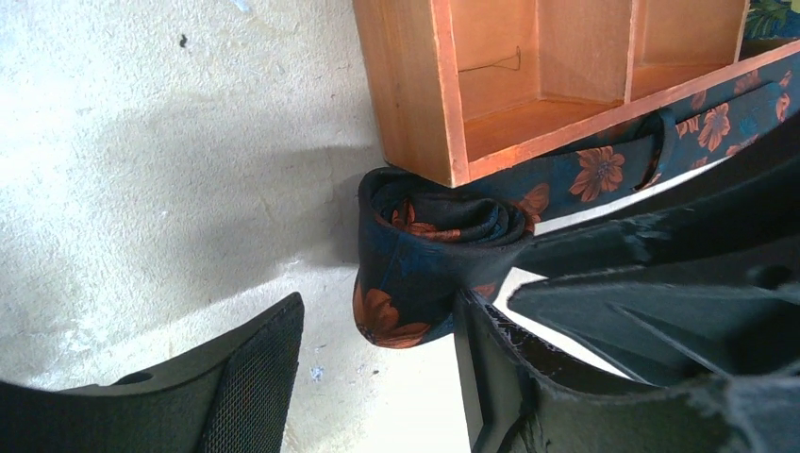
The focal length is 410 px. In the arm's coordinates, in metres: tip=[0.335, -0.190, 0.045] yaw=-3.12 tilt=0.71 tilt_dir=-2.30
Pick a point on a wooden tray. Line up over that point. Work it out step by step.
Wooden tray: at (507, 75)
Going straight down, the gripper lands at: (384, 299)
Gap right in the picture ≈ 0.078 m
Gap up in the picture ≈ 0.078 m
Picture right, in the arm's axes = (cos(yaw), sin(yaw)) = (cos(-3.12), sin(-3.12)) = (-1.000, -0.022)
Picture up, in the arm's axes = (-sin(yaw), cos(yaw)) = (0.022, -1.000)
Move = gap right × picture right + gap up × picture up = 0.078 × (-1.000, -0.022) + 0.078 × (0.022, -1.000) = (-0.076, -0.080) m
New position = tip + move = (0.335, -0.190) + (-0.076, -0.080) = (0.259, -0.270) m
Distance to move = √((-0.076)² + (-0.080)²) = 0.110 m
Lined up already (within 0.02 m)? 0.110 ≥ 0.02, so no
